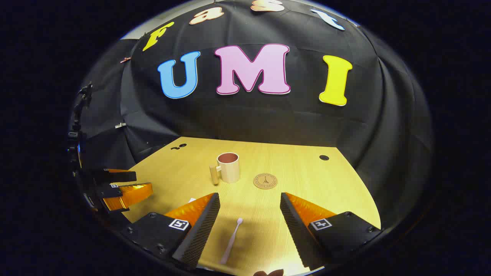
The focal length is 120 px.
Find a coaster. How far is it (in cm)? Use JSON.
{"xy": [265, 180], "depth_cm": 41.8}
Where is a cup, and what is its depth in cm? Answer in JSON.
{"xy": [227, 159], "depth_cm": 43.8}
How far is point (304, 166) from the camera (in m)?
0.478
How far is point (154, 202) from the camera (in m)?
0.293
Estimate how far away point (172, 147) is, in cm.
70.7
